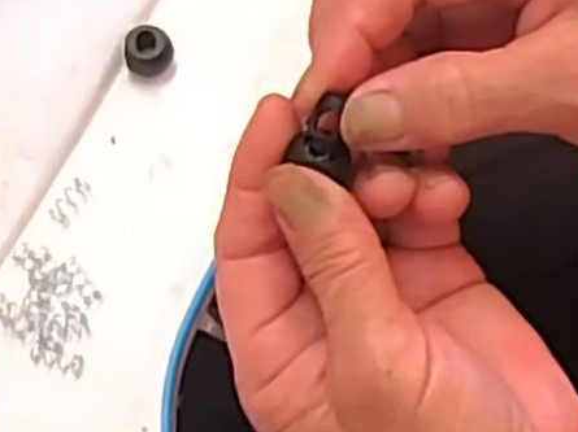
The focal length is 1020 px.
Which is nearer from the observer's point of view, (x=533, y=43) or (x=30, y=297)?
(x=533, y=43)

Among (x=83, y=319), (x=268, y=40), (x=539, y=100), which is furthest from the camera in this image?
(x=268, y=40)

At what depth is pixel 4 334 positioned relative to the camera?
324 millimetres

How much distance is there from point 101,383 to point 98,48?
11.9 cm

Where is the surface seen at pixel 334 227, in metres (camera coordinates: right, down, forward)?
(0.012, 0.003, 0.266)

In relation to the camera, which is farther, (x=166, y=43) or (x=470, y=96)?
(x=166, y=43)

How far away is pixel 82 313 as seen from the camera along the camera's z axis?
1.074 feet

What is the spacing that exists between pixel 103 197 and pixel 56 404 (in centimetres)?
7.0

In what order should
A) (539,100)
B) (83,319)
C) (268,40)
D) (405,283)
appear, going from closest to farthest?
(539,100) < (405,283) < (83,319) < (268,40)

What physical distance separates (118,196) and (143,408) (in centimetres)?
7.2

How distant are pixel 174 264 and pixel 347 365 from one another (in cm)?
9.9

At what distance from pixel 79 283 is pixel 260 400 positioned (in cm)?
8.6

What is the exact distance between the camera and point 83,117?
0.353m

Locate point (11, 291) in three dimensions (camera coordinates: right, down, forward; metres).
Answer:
(-0.090, 0.024, 0.329)

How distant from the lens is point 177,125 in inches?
13.98

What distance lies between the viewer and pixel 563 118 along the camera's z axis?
0.836 ft

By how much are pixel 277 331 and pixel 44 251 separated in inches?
3.85

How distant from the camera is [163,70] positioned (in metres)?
0.361

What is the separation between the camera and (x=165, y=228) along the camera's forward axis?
0.340 m

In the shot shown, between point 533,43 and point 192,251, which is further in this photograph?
point 192,251

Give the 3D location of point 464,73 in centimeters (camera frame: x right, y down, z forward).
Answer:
(4.4, -3.6, 25.6)

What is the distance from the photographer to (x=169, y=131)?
0.354m

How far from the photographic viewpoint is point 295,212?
0.270 m
